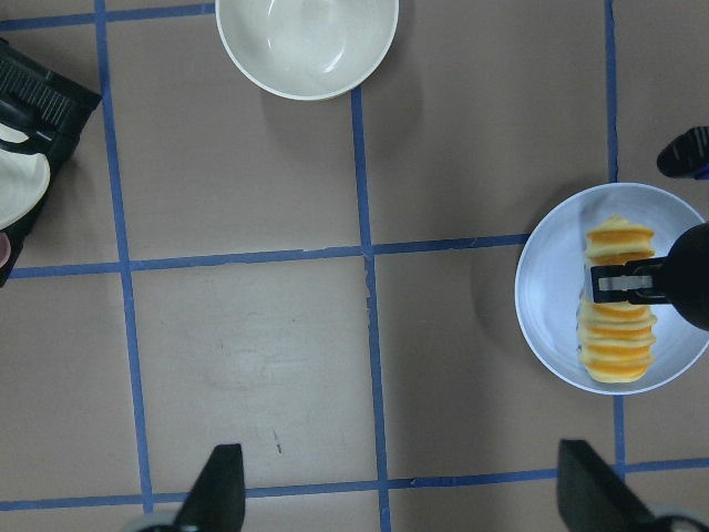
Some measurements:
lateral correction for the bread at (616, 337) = right
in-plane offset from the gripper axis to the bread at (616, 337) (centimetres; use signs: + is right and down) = 22, 4
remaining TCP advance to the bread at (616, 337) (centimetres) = 31
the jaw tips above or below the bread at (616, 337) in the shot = below
